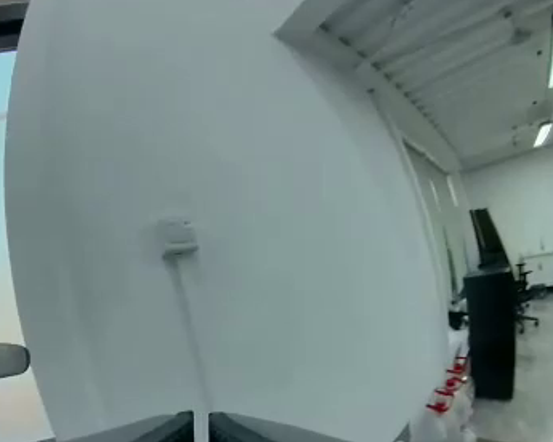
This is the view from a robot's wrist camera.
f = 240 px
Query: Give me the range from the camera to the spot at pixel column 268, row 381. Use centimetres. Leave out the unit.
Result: 56.5
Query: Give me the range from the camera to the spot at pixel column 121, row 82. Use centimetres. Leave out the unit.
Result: 59.6
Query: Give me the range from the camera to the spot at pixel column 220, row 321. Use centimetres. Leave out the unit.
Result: 53.6
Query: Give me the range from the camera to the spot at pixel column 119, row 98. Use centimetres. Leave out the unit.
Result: 57.4
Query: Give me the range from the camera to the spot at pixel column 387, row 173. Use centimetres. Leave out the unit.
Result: 160.8
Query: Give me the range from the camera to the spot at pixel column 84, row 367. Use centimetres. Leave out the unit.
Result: 30.0
